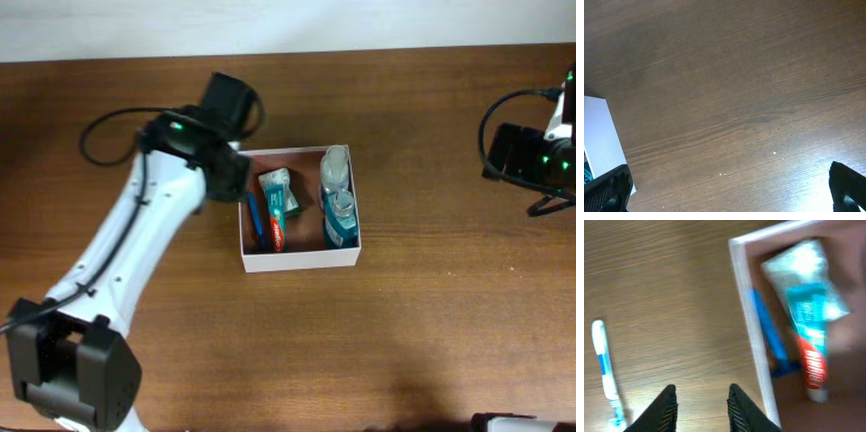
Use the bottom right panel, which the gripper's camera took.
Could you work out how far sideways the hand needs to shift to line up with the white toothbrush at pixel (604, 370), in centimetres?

Left by 15.2 cm.

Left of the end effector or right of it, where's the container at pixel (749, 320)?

Right.

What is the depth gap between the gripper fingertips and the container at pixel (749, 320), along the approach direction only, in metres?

About 0.153 m.

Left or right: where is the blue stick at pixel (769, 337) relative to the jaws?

Right.

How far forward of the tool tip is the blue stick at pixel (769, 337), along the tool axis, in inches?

About 5.6 in.

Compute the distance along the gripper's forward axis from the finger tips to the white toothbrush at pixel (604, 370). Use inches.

About 6.2 in.

